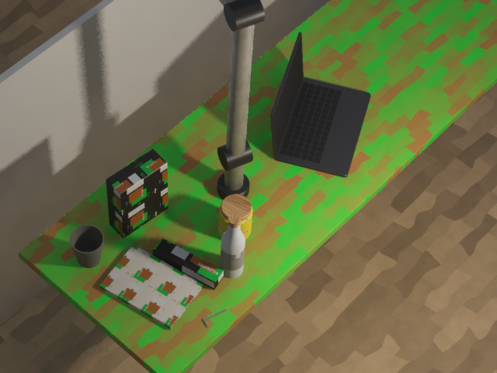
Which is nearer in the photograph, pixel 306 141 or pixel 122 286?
pixel 122 286

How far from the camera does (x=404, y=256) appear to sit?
13.752ft

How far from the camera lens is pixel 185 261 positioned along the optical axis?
338.6cm

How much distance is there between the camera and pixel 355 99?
3.74 meters

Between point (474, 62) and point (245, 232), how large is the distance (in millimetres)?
919

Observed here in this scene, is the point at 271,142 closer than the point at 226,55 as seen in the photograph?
Yes

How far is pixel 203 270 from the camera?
3.37 meters

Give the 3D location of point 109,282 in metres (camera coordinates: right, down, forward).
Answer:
(-0.353, 0.243, 3.367)

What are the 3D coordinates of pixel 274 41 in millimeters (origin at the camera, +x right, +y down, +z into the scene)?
(84, -466, 4277)

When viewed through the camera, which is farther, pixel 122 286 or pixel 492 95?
pixel 492 95

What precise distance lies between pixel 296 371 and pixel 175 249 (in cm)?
74.0

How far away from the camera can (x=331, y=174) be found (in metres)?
3.60

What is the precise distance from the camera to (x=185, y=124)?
368.1 cm

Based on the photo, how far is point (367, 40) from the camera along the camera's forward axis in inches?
152.99

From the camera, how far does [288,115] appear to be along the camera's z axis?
366.7 centimetres

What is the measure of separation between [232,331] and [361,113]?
2.611 feet

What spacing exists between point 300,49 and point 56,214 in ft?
2.81

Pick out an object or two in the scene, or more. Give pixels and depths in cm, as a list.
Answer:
- bottle [232, 249]: 328.8 cm
- box [137, 193]: 334.9 cm
